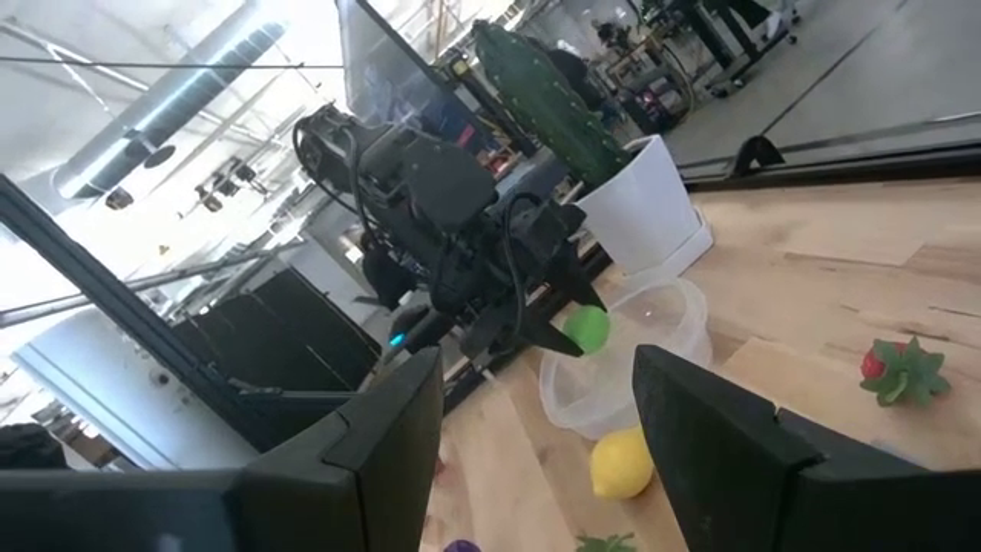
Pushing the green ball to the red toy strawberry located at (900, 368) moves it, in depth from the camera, closer
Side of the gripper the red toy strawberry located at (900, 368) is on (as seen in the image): right
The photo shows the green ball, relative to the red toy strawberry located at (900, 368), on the left.
